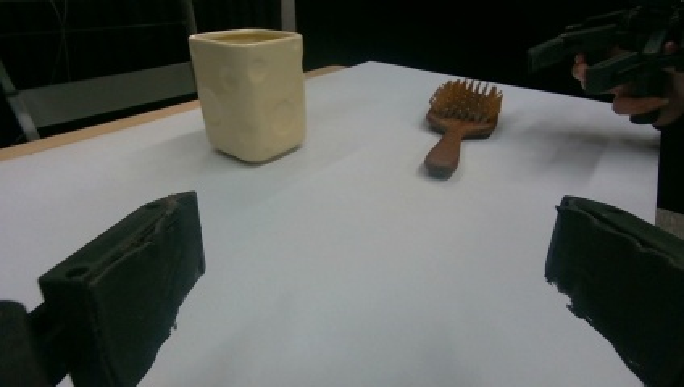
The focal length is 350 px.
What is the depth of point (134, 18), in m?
1.508
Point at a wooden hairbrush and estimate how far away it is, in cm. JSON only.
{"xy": [463, 110], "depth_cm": 41.9}
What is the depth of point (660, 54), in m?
0.287
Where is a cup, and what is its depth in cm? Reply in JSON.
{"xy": [247, 70], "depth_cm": 28.7}
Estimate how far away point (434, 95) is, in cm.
44.5
